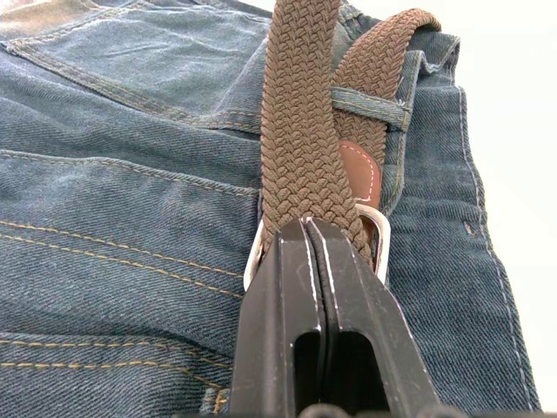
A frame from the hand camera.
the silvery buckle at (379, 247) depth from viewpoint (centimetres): 9.5
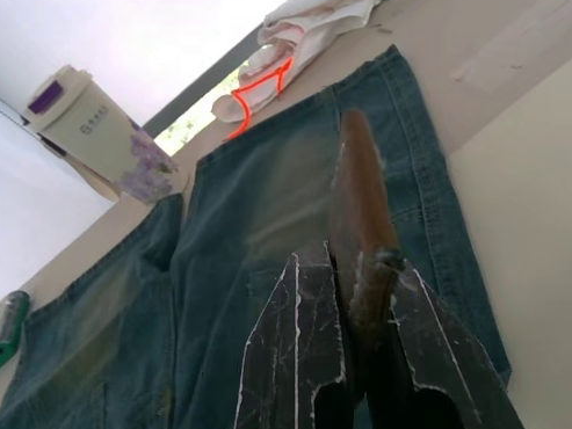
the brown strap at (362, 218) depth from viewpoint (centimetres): 6.3
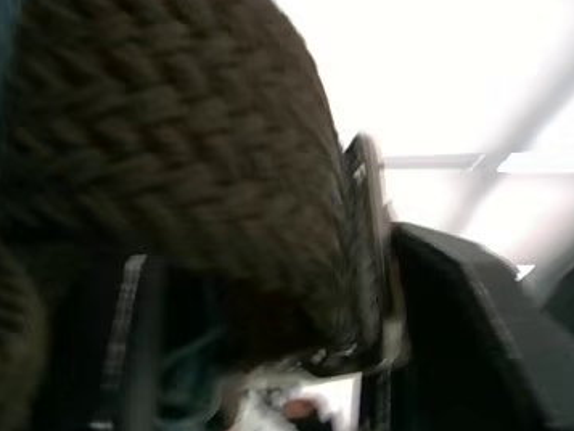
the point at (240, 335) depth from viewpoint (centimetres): 8.4
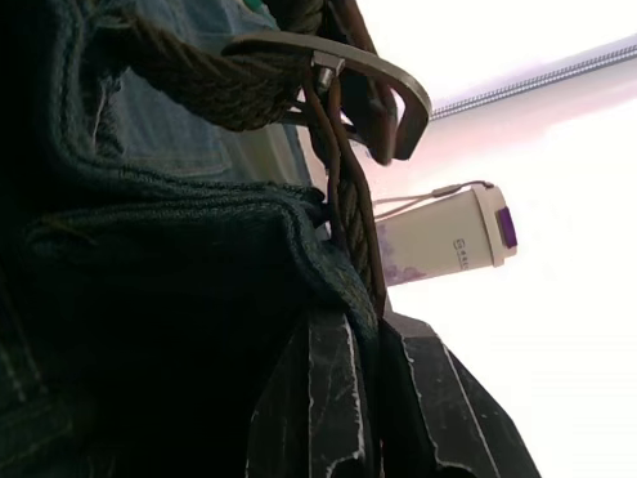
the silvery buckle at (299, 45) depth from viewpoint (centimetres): 10.5
